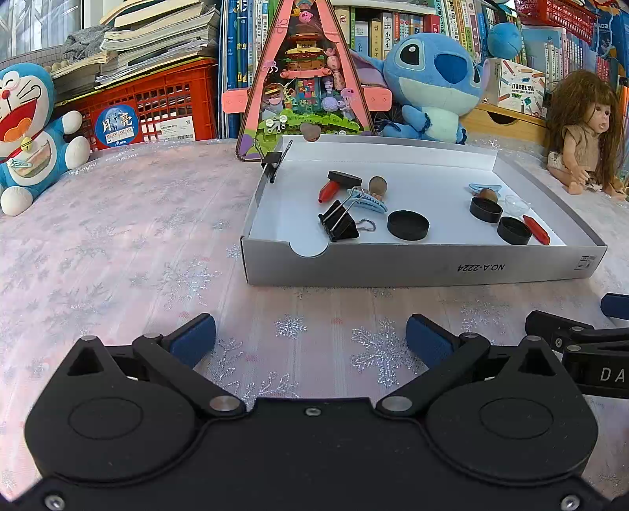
what is distance of the surface at [133, 56] to the camera -> Approximately 325 mm.
Is the surface at [367, 329] or is the surface at [242, 40] the farther one from the camera? -> The surface at [242, 40].
Quick one: the surface at [530, 278] nearer the lens than the surface at [470, 344]? Answer yes or no. -> No.
If you stretched a string from the surface at [530, 278] straight to the surface at [470, 344], how long would it be? -> Approximately 142 mm.
How far does the surface at [297, 364] sit from the surface at [367, 329]? -> Approximately 42 mm.
